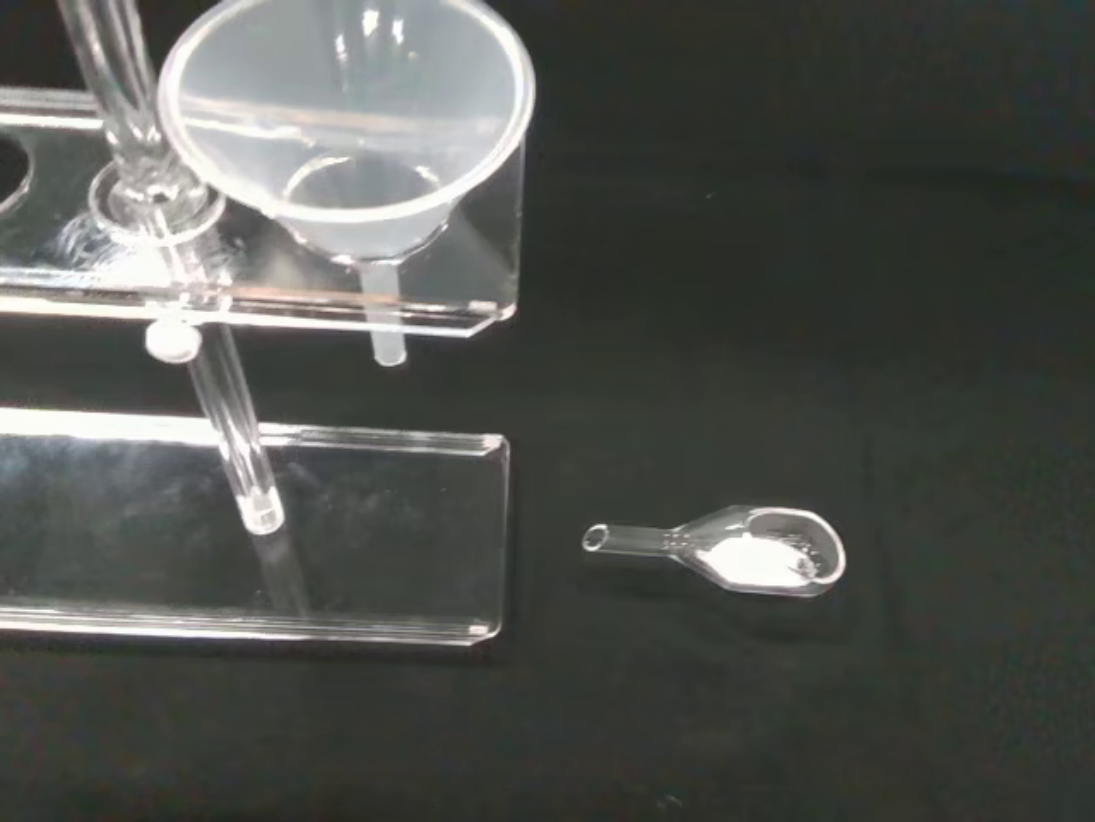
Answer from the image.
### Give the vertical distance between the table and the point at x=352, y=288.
179 millimetres

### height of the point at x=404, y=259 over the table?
184 millimetres

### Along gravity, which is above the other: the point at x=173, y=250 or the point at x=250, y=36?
the point at x=250, y=36

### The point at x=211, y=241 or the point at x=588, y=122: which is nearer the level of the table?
the point at x=588, y=122

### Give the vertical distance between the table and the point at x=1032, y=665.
0 millimetres

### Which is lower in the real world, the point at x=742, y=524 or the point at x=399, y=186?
the point at x=742, y=524

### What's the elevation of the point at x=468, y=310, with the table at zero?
181 millimetres

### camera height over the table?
386 millimetres

